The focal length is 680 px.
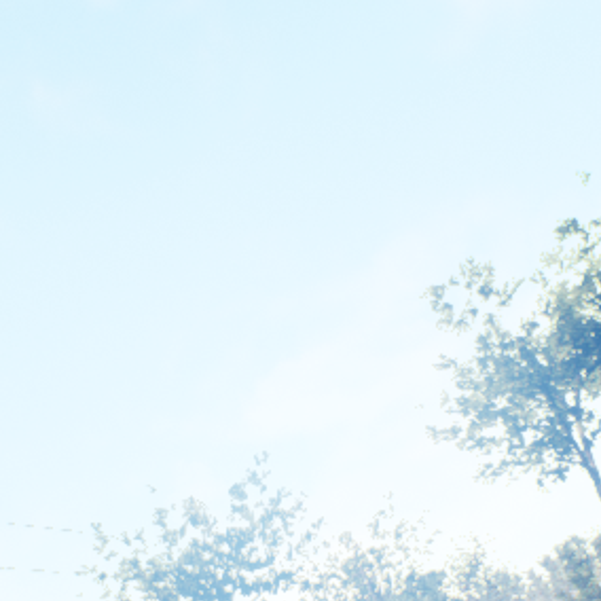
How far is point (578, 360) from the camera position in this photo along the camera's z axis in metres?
41.6

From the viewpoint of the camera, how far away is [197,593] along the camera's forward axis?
43.0 meters

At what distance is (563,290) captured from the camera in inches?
1417

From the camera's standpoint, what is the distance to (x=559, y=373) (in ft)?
146
